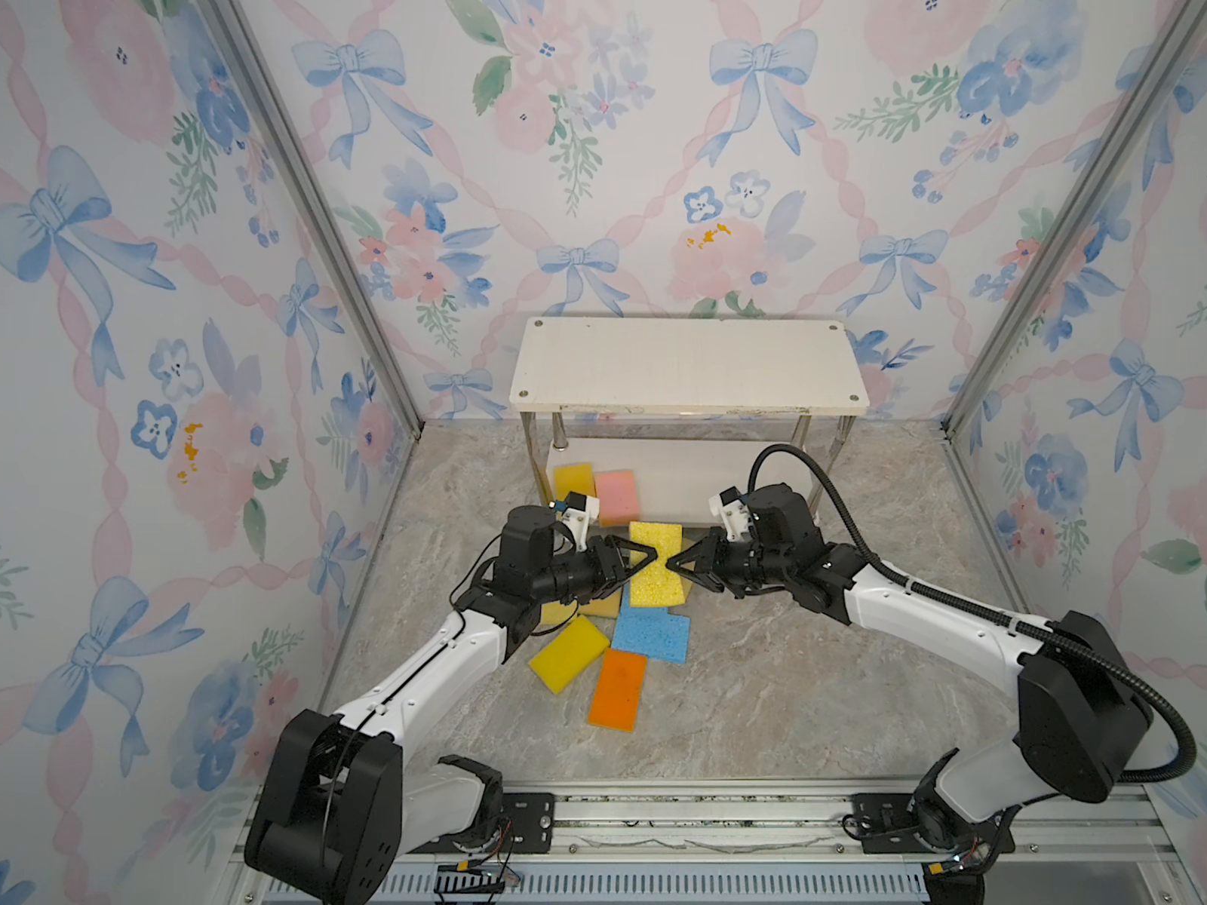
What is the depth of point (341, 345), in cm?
101.2
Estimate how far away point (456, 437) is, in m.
1.217
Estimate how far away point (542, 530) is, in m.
0.652
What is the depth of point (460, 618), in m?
0.584
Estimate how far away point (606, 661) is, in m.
0.896
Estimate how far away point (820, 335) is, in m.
0.875
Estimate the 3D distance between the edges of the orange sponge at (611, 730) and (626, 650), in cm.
11.9
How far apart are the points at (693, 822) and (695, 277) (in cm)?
86.5
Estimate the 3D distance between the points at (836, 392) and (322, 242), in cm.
84.0
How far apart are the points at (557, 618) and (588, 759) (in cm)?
24.0
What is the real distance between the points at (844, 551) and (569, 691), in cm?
48.3
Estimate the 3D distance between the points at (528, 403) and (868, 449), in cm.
76.1
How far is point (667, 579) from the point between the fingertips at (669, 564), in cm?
2.5
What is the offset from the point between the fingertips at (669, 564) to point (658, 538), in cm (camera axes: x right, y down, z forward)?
-1.5, -3.6, 1.1
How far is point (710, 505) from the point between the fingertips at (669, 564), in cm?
10.3
